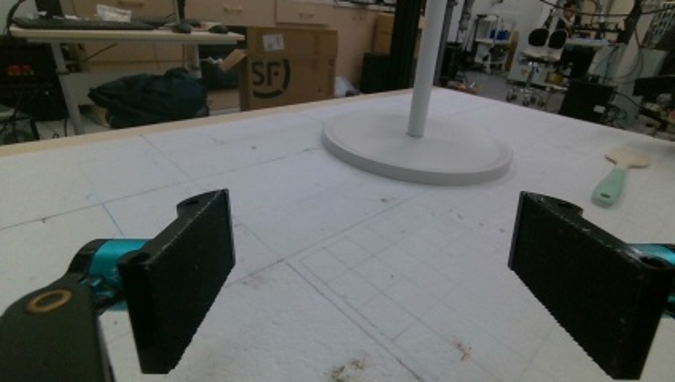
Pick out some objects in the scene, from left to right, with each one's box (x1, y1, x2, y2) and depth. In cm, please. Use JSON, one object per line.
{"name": "white desk", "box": [0, 89, 675, 382], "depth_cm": 20.8}
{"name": "white desk", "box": [10, 25, 244, 134], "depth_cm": 156.0}
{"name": "black keyboard", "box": [13, 18, 154, 30], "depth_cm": 121.3}
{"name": "black bag", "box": [88, 68, 209, 129], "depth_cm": 108.7}
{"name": "black keyboard", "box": [131, 14, 201, 27], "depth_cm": 161.0}
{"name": "brown cardboard box", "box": [221, 27, 338, 110], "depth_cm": 188.8}
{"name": "white round stand", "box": [323, 0, 513, 185], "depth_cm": 36.6}
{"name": "brown cardboard box", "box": [373, 13, 425, 57], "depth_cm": 313.3}
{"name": "office chair", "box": [506, 29, 568, 107], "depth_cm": 309.0}
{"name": "white desk", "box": [565, 38, 611, 49], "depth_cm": 275.8}
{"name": "green handled spatula", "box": [592, 148, 650, 207], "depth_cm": 31.8}

